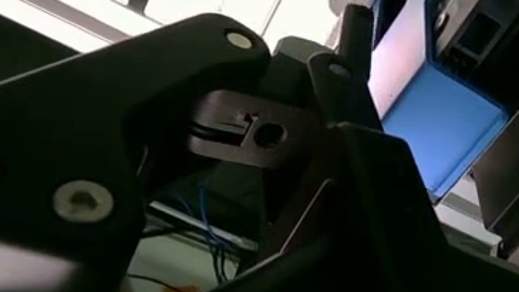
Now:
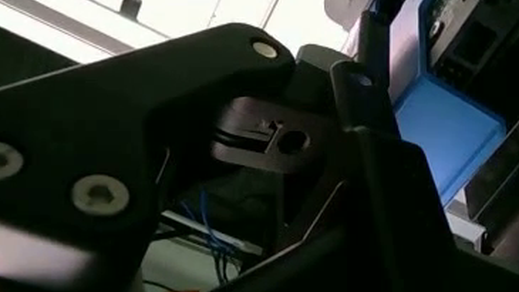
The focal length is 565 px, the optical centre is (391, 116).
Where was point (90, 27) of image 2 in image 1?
[98, 20]
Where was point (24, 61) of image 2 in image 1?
[24, 57]
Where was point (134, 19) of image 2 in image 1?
[141, 12]
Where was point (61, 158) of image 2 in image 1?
on the gripper
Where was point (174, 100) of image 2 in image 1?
moved
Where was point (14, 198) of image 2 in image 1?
on the gripper
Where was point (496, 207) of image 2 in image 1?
moved
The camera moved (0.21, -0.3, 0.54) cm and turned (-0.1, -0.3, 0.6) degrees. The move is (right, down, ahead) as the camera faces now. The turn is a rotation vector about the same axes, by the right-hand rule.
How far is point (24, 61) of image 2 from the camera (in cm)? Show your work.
Match in image 1: (24, 57)
Lens distortion: small
Without the rotation = (24, 57) rotated by (0.1, 0.3, -0.6) degrees = (28, 60)
Disparity in x = 28 - 24 = 4 px, too small to triangulate
Estimated depth: about 118.1 cm
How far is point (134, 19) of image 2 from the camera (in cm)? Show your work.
Match in image 1: (141, 12)
Lens distortion: small
Without the rotation = (141, 12) rotated by (0.1, 0.3, -0.6) degrees = (143, 14)
Disparity in x = 143 - 134 = 9 px, too small to triangulate
Estimated depth: about 27.1 cm
